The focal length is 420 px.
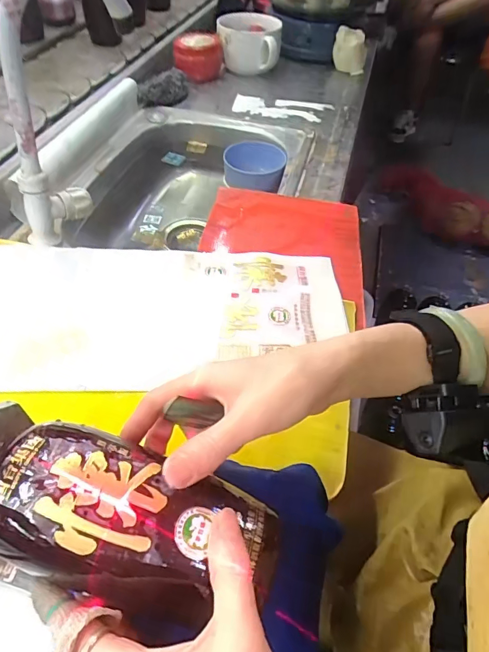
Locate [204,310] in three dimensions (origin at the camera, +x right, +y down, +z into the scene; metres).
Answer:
(-0.045, -0.017, 0.469)

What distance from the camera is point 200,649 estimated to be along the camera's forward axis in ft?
0.632

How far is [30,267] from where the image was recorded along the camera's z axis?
1.709 ft

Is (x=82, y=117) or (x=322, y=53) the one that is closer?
(x=82, y=117)

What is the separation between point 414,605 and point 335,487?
99 millimetres

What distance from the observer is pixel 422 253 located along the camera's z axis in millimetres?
1689

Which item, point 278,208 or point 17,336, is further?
point 278,208

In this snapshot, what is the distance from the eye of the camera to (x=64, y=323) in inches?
18.00

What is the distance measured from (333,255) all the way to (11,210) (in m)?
0.474

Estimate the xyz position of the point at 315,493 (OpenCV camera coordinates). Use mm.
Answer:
(56, 132, 329)

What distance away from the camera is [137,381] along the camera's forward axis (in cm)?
41.4

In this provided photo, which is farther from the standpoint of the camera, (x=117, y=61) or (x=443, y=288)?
(x=443, y=288)

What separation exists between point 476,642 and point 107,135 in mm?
821

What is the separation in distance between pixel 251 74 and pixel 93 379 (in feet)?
2.813

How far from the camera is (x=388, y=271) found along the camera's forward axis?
1598mm

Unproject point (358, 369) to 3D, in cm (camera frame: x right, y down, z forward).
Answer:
(7.5, 2.9, 27.6)

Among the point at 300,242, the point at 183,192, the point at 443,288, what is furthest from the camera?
the point at 443,288

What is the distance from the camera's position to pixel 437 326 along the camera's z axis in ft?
1.031

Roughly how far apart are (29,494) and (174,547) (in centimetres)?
8.2

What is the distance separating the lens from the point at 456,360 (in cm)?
30.3

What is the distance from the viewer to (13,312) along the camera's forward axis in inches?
18.80

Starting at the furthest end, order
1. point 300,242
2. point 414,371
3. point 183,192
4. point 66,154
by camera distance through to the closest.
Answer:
point 183,192, point 66,154, point 300,242, point 414,371

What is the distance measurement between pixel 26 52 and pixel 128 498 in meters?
1.010
